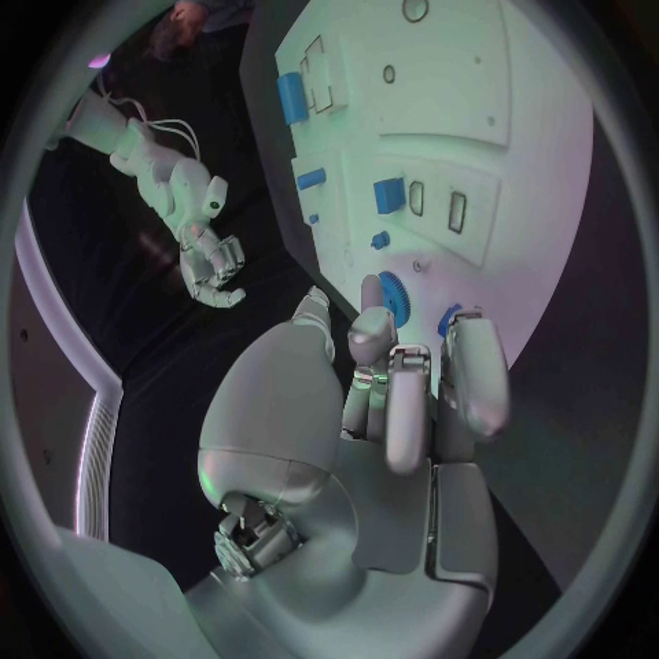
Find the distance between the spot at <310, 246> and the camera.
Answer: 0.421 m.
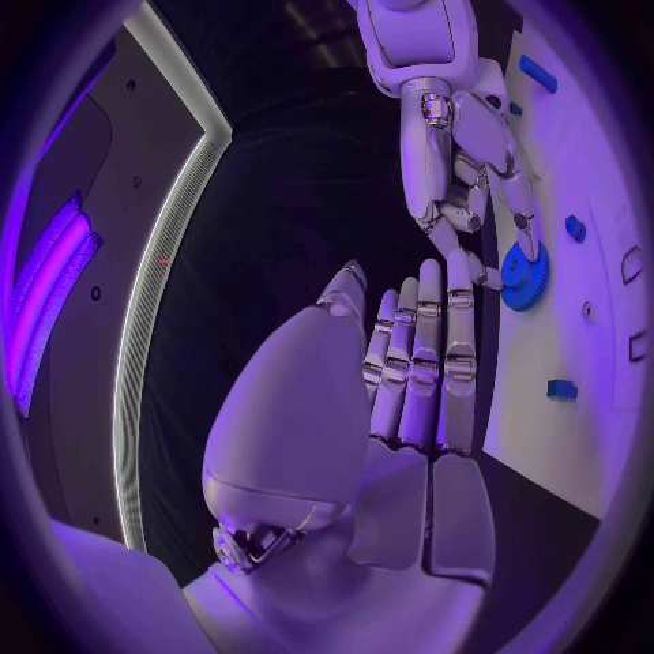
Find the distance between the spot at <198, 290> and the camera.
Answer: 0.831 m.
